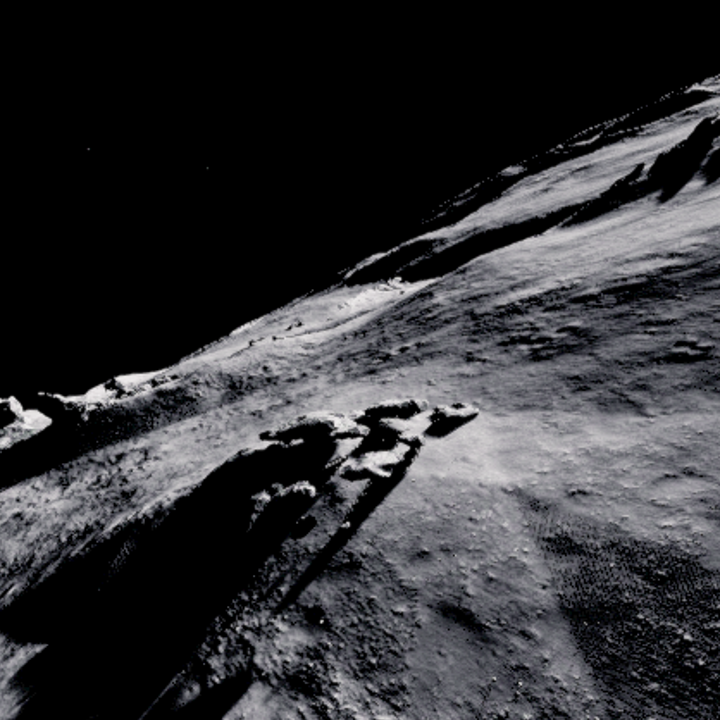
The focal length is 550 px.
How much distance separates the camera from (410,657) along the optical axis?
26.7ft

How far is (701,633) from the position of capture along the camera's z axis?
6.76 metres

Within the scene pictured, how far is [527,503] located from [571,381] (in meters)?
4.72

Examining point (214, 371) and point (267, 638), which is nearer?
point (267, 638)

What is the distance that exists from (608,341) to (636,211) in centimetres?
2278

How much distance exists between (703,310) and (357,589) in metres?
10.6

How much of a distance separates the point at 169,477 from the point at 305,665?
16289mm

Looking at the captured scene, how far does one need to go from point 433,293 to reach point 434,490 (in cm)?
2342

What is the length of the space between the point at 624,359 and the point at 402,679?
8.98 meters

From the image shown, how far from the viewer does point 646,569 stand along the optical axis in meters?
7.74

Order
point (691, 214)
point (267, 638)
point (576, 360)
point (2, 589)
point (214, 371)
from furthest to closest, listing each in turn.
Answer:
point (214, 371)
point (691, 214)
point (2, 589)
point (576, 360)
point (267, 638)

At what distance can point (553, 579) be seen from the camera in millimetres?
8337

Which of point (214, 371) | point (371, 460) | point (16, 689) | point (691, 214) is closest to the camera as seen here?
point (371, 460)

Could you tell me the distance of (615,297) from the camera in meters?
17.2

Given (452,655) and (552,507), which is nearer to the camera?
(452,655)

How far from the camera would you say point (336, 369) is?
93.3 ft

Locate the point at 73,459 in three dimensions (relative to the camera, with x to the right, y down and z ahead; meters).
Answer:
(-19.64, 6.61, 38.19)

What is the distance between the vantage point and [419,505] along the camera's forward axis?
10880 millimetres

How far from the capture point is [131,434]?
3791 centimetres

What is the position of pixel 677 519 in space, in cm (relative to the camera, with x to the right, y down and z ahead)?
(454, 224, 819)

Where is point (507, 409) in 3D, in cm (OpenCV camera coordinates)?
(361, 115, 1374)

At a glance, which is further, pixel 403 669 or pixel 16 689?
pixel 16 689

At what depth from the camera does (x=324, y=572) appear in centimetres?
1028
